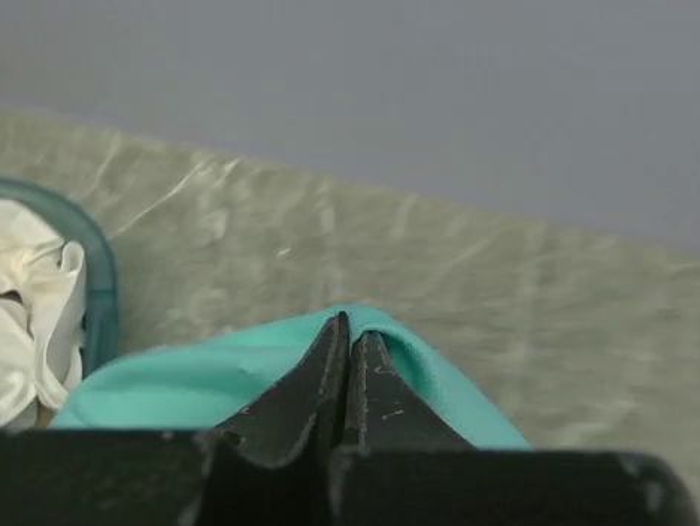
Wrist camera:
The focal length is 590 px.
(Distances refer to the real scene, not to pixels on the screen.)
* **Euclidean distance the spot at <590, 254> to the spot at <247, 42>:** 16.9 inches.
* **distance the spot at <442, 145> to the spot at <39, 338>:** 14.2 inches.
* **the spot at <64, 241> depth estimate:** 15.6 inches.
* **camera range gap the spot at <442, 145> over the spot at <247, 42>:** 3.7 inches.
